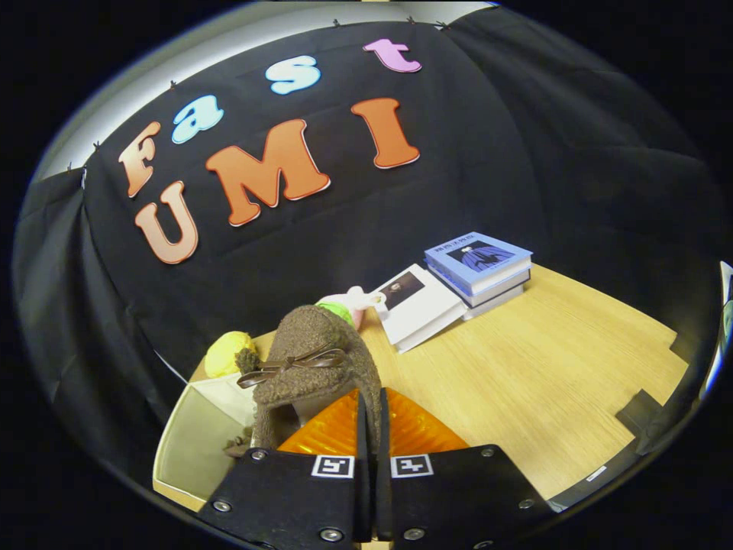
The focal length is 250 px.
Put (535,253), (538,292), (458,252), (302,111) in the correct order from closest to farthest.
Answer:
(538,292) → (458,252) → (302,111) → (535,253)

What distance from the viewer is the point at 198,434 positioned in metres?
0.24

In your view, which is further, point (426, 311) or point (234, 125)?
point (234, 125)

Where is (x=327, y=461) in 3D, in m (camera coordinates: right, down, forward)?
(-0.014, 0.071, 0.060)

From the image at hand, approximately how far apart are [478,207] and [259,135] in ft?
2.65

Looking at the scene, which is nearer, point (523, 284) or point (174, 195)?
point (523, 284)

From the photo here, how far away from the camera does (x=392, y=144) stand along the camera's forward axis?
27.93 inches

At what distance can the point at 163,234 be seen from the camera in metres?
0.70

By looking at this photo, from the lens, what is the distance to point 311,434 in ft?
0.28

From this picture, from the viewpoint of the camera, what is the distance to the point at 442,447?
0.237ft

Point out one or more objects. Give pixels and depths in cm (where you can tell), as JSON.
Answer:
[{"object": "wooden table", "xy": [535, 367], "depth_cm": 28.7}, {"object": "open storage box", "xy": [199, 443]}, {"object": "glossy dark-brown bow", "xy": [276, 367]}, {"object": "yellow plush", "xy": [228, 353], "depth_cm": 57.4}]

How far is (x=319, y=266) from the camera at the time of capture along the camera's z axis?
0.82 meters

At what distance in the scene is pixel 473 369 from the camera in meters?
0.35

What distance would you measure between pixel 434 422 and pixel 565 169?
99.0cm

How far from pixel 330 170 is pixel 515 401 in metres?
0.80

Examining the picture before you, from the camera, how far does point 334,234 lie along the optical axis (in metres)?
0.79

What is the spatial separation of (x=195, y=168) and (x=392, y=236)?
75.4cm

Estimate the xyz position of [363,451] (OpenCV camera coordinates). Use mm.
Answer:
(-2, 77, 73)
